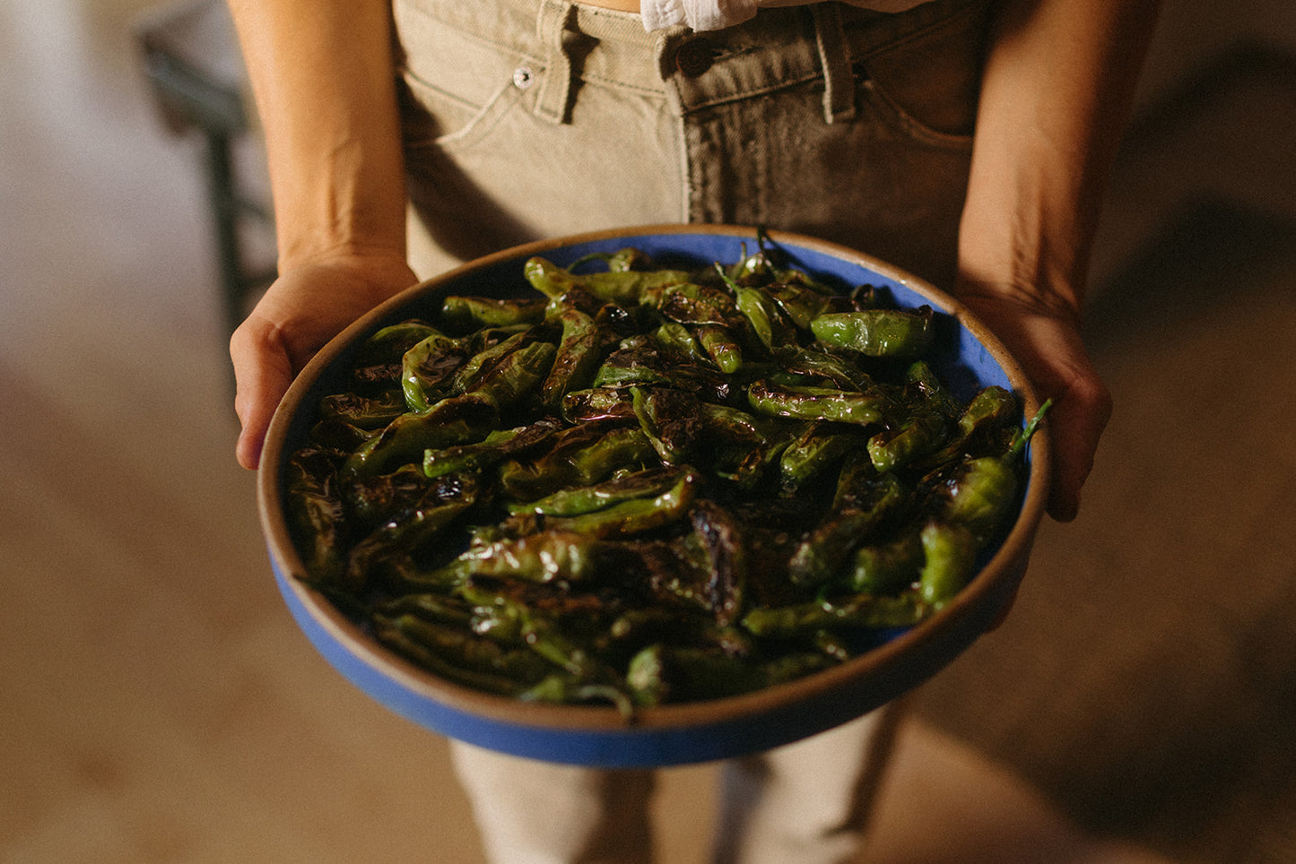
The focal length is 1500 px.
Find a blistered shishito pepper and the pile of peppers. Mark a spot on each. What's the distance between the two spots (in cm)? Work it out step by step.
Blistered shishito pepper: at (836, 616), depth ≈ 57.1 cm
Pile of peppers: at (649, 483), depth ≈ 62.1 cm
Gap across the image ≈ 8.6 cm
Depth gap = 62.1 - 57.1 = 5.0 cm
Total distance = √(gap across the image² + depth gap²) = √(8.6² + 5.0²) = 9.9 cm
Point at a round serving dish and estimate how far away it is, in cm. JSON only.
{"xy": [699, 718], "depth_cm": 52.6}
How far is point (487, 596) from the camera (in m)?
0.579
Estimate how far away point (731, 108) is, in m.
0.710
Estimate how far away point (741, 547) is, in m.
0.584
